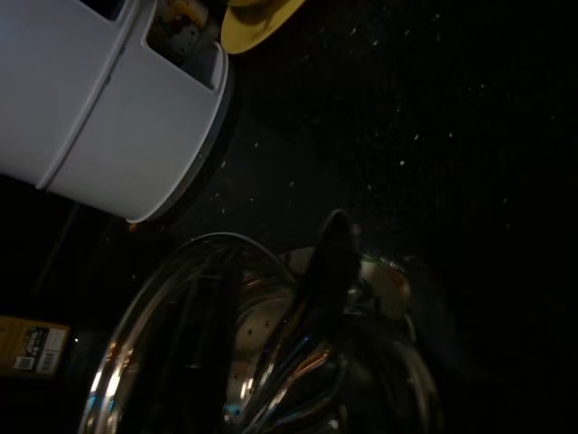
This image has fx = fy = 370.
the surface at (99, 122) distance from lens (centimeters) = 32.1
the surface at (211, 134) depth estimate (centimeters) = 36.8
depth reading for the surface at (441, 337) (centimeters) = 10.1
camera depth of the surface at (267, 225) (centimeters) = 25.1
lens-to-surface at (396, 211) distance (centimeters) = 17.4
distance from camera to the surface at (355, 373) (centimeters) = 9.5
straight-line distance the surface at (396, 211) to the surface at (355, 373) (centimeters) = 9.6
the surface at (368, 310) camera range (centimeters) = 10.1
